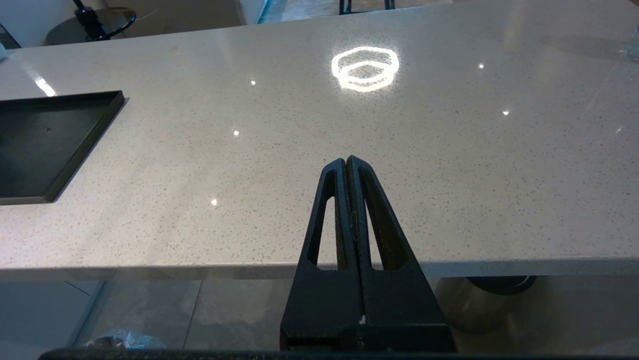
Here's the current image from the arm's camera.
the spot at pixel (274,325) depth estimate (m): 1.07
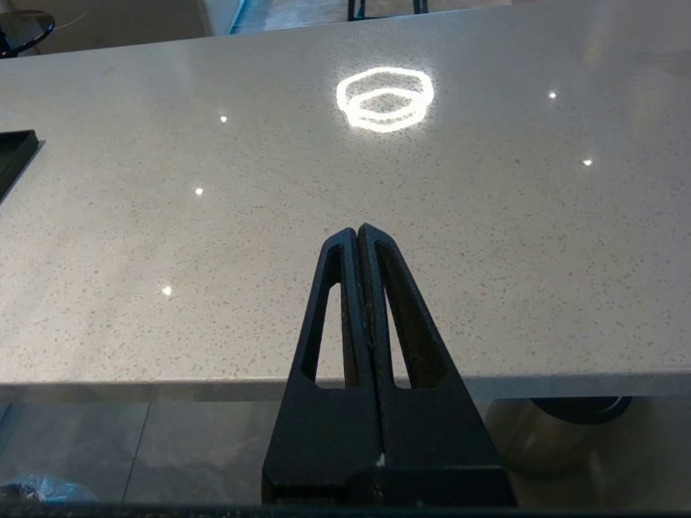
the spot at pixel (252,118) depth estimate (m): 0.56
